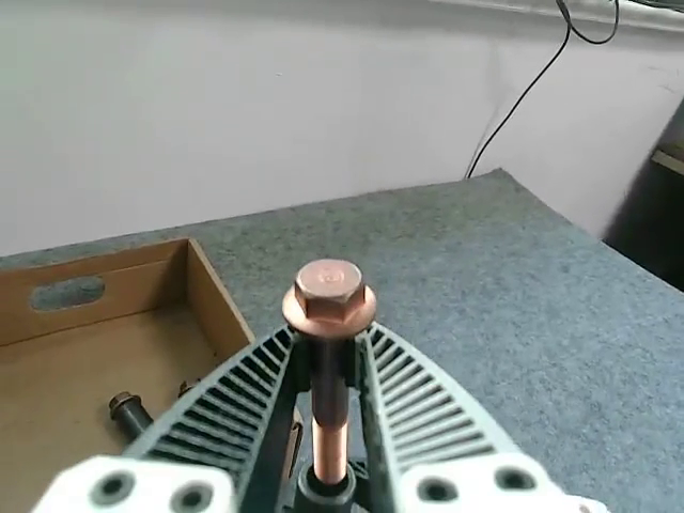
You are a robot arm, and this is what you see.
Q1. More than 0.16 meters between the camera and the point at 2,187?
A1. Yes

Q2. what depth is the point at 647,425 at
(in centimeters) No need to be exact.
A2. 40 centimeters

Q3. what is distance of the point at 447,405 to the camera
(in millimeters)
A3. 93 millimeters

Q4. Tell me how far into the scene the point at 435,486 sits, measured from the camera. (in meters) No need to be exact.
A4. 0.07 meters

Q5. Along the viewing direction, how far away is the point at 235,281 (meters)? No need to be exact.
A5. 0.45 meters

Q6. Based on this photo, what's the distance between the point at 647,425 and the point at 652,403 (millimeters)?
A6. 30 millimeters

